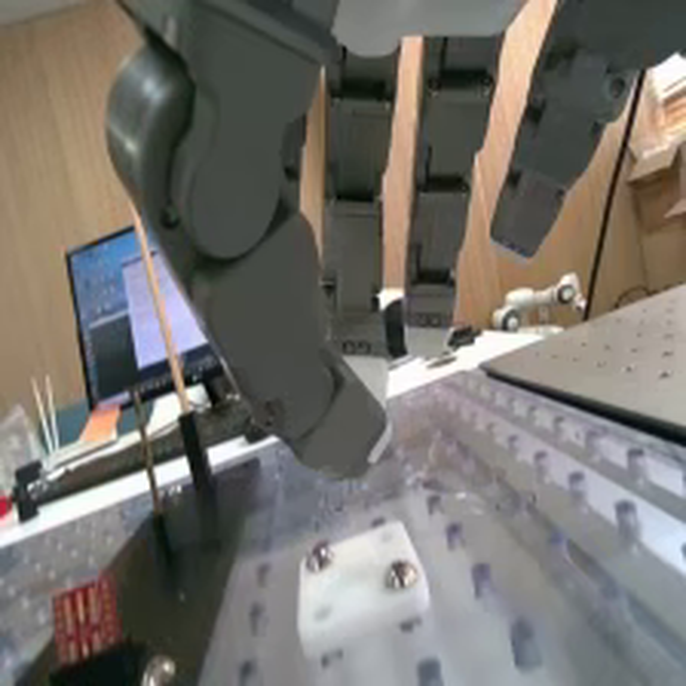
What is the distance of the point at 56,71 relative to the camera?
105.03 inches

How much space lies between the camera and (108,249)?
41.27 inches

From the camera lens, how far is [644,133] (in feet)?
9.55

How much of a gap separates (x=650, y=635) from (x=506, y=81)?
3126mm

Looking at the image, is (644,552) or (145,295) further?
(145,295)

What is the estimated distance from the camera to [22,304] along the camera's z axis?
2.65 metres

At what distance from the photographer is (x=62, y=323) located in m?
2.65

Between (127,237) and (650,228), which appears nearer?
(127,237)

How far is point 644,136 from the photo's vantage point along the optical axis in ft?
9.54

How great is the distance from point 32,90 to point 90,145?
0.44m

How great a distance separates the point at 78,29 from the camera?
2.66 metres

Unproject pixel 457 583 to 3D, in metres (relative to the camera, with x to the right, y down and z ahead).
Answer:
(0.044, 0.072, 0.166)

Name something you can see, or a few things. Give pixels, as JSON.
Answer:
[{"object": "white block", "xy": [365, 589]}]

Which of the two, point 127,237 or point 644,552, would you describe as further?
point 127,237

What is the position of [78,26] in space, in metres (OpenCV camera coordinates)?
(-1.720, -1.519, 2.657)

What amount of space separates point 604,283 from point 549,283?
40.6 cm

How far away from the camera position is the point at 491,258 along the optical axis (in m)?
2.67

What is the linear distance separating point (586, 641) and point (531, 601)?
0.074 ft
